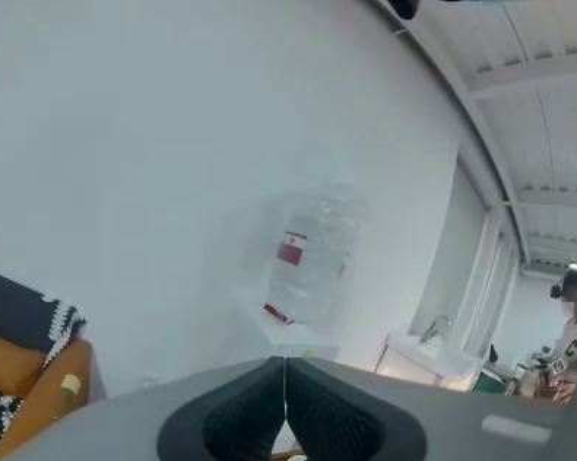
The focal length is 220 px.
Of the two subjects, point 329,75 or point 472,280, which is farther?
point 472,280

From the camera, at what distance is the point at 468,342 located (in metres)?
2.559

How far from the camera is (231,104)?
2.572 feet

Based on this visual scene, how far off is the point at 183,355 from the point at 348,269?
0.855m

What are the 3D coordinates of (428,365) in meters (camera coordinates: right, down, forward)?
(0.831, 0.774, 1.028)

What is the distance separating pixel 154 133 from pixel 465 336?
12.106ft

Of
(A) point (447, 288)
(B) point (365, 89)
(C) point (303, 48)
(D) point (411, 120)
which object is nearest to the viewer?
(C) point (303, 48)

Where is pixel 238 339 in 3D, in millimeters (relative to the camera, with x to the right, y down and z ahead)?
(-189, 412, 765)

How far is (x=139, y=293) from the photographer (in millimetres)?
680

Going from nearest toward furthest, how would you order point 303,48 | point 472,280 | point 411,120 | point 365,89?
point 303,48 → point 365,89 → point 411,120 → point 472,280

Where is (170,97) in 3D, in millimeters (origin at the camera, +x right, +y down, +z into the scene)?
(-420, -491, 685)

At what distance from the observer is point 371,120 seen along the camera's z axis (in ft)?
3.599

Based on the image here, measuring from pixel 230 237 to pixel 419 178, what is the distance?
125.4 cm

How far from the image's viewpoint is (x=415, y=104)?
1286mm

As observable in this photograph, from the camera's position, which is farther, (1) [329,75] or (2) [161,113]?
(1) [329,75]

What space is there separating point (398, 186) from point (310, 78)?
2.471 ft

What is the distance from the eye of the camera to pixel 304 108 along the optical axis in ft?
3.013

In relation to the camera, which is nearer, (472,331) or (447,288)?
(447,288)

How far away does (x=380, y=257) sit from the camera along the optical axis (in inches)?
46.67

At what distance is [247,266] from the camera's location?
2.793 ft

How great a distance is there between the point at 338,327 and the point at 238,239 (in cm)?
70.5

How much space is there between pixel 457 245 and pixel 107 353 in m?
2.931

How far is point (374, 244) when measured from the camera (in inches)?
45.43
